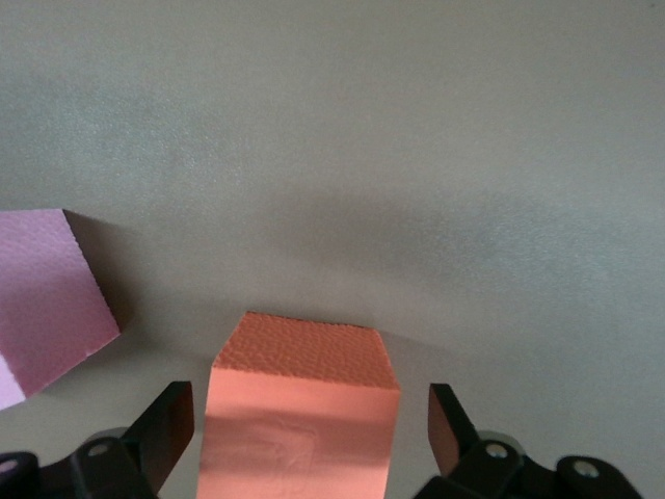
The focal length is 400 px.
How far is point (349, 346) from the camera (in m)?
0.15
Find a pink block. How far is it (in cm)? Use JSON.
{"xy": [303, 394], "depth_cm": 12.2}
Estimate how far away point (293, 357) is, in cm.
13.7
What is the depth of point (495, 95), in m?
0.17
